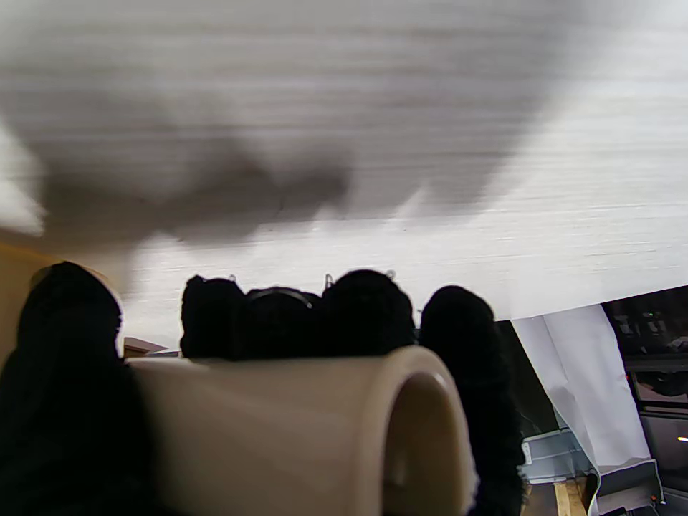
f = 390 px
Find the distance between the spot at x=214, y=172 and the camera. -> 3.3 inches
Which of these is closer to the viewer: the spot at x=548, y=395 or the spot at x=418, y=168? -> The spot at x=418, y=168
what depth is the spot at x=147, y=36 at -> 1.9 inches
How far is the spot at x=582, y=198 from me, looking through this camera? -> 4.8 inches
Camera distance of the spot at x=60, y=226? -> 3.9 inches
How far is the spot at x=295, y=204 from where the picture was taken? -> 4.1 inches
